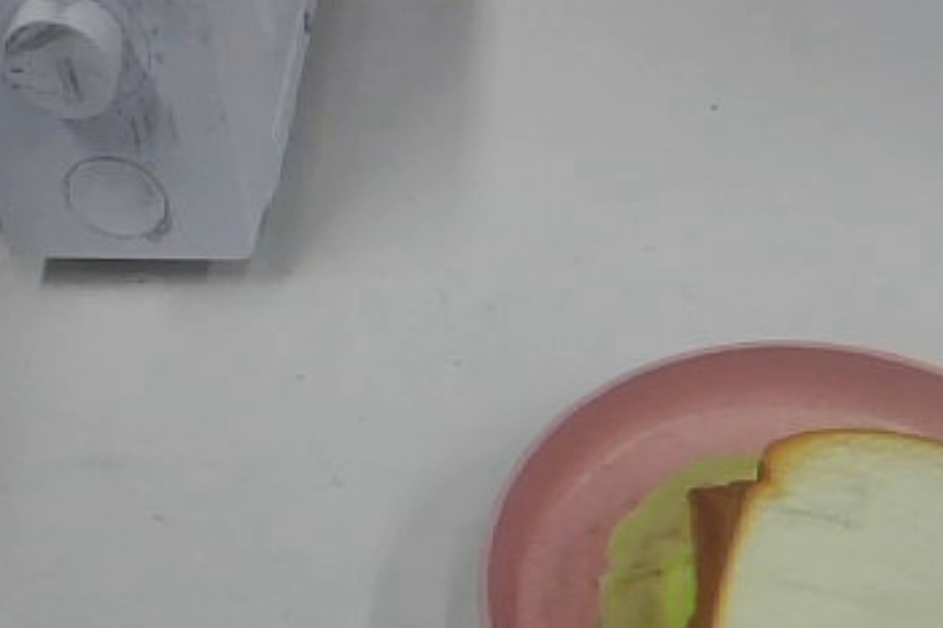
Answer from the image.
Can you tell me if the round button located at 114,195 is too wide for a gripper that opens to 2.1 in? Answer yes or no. No.
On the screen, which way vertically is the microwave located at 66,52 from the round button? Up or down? Up.
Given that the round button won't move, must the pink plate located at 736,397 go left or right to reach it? Left.
